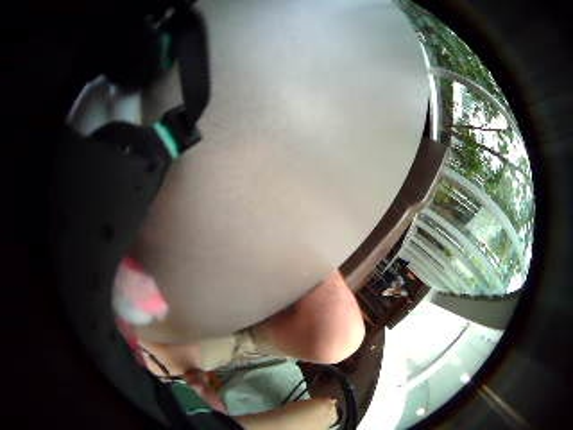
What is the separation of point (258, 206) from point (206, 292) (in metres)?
0.100

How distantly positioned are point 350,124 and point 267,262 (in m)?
0.130

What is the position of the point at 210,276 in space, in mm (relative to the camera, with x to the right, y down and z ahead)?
(-65, 56, 92)

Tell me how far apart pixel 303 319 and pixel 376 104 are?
0.321 metres

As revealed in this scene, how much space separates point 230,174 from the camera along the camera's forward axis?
0.064 meters

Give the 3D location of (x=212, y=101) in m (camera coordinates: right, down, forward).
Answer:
(-0.033, -0.045, 0.042)

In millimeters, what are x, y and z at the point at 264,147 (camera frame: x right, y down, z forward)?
(-14, -31, 66)

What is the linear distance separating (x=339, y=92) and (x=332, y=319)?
0.294 meters

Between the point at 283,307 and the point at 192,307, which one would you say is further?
the point at 283,307

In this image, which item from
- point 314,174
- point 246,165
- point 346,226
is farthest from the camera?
point 346,226

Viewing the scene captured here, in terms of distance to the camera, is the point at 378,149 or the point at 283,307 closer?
the point at 378,149

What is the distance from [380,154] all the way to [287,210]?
0.366 feet

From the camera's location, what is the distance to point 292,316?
0.702 feet

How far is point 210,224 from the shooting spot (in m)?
0.072

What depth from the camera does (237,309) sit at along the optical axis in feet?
0.457

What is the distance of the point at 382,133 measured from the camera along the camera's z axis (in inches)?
4.03

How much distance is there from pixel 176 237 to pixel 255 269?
2.82 inches

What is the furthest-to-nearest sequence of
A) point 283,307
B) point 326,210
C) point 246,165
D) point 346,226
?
point 283,307, point 346,226, point 326,210, point 246,165

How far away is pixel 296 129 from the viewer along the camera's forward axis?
68mm

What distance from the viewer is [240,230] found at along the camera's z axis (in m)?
0.085

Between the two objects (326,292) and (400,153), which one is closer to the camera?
(400,153)

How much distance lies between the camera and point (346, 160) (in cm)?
9.8

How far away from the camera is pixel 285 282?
0.153 meters
